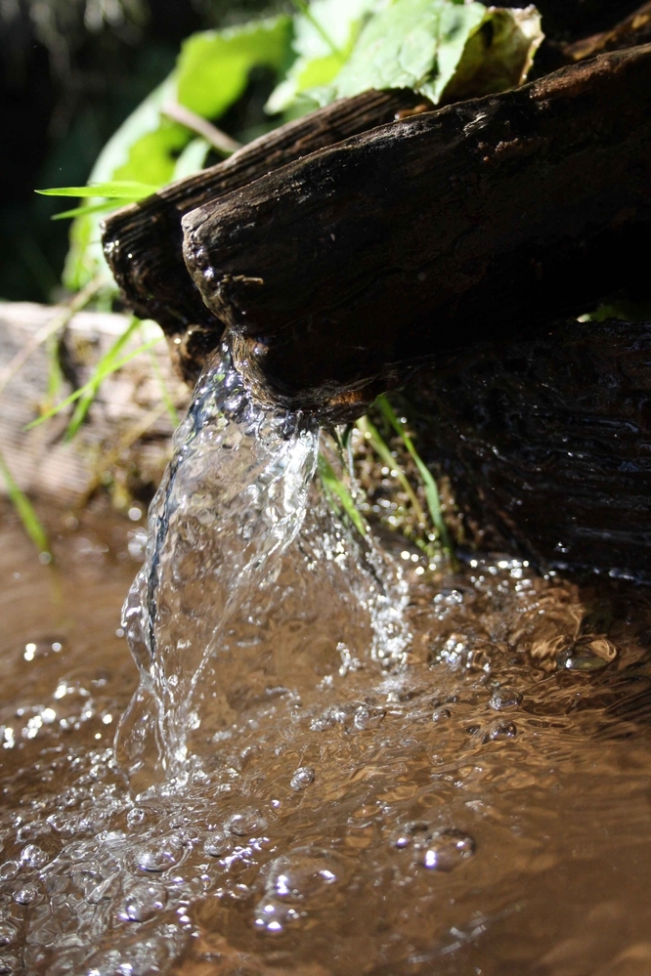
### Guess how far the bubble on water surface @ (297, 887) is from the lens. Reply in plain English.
About 40.7 centimetres.

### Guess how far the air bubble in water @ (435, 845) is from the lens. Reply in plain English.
About 40.5 centimetres.

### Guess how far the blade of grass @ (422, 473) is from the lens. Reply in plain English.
About 54.4 centimetres.

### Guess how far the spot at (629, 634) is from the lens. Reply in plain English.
About 48.0 centimetres.

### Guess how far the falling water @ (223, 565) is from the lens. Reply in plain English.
About 54.3 centimetres.

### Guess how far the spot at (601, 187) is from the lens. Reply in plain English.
About 44.3 centimetres.

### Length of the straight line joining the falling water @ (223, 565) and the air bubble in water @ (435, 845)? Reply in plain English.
That's roughly 18.0 centimetres.

